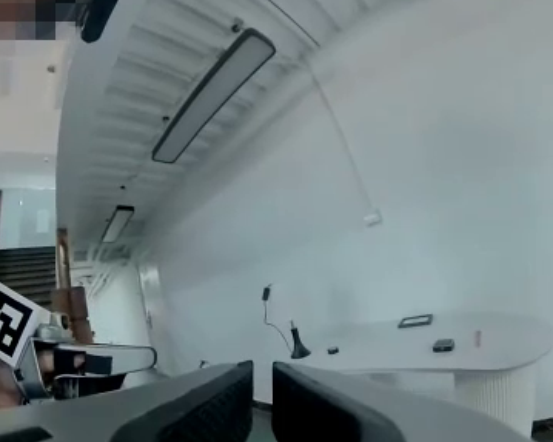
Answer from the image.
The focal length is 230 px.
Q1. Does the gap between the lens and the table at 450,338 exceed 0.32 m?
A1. Yep

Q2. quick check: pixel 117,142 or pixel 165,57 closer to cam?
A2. Pixel 165,57

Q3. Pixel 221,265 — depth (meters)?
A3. 2.14 m

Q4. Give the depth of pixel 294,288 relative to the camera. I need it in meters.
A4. 1.57 m

